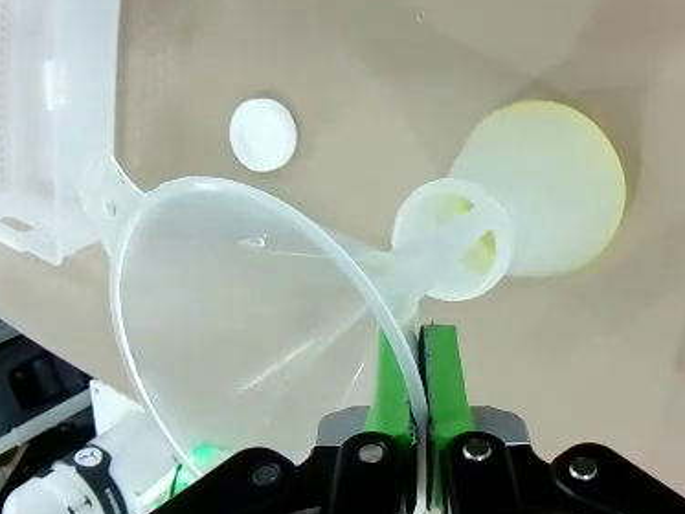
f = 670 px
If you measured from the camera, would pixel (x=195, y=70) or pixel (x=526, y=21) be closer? pixel (x=526, y=21)
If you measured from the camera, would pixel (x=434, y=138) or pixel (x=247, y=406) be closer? pixel (x=247, y=406)
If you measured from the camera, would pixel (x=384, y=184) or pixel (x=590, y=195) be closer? pixel (x=590, y=195)
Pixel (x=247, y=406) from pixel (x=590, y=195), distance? approx. 25.3 centimetres
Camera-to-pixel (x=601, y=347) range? approx. 39.7 centimetres
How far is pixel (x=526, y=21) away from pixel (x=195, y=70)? approx. 26.6 centimetres
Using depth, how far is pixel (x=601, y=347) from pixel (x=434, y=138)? approx. 17.3 centimetres
